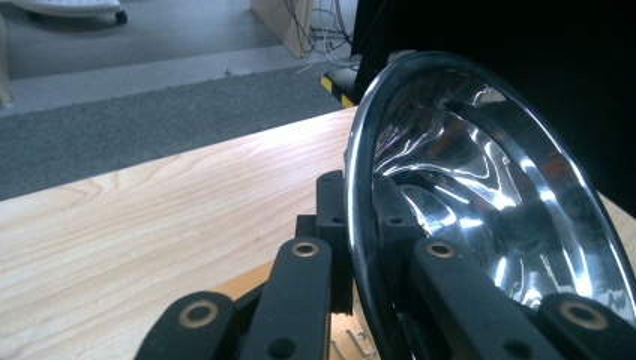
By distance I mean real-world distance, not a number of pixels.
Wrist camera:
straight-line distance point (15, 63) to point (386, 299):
1.73 m
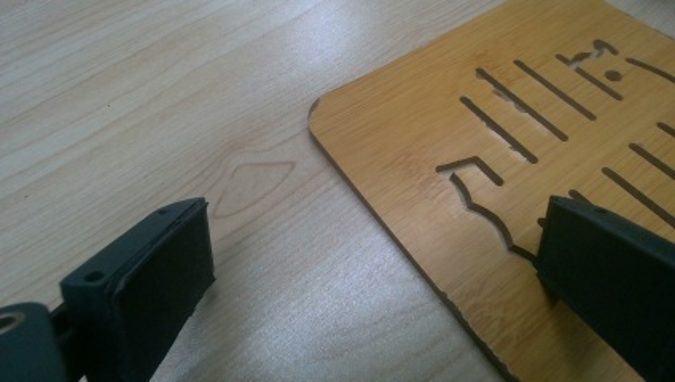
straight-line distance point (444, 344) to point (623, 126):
0.10 m
